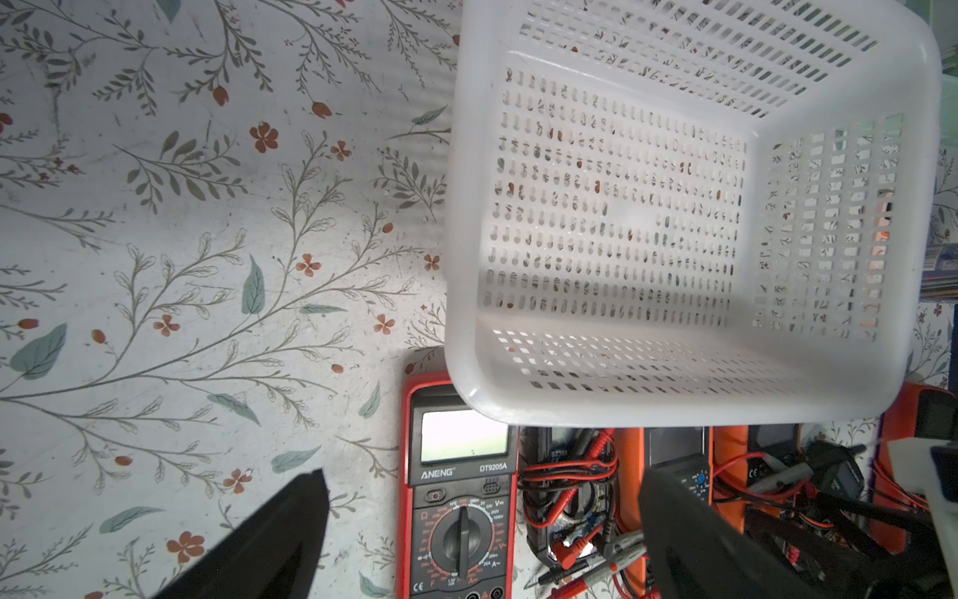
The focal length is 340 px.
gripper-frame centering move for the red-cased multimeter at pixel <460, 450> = 12 mm to the left / 105 mm down
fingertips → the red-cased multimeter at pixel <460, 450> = 147 mm
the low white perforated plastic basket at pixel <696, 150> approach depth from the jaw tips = 277 mm
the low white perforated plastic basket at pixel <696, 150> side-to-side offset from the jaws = 205 mm to the right
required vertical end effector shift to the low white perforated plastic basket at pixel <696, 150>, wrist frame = 62 mm up
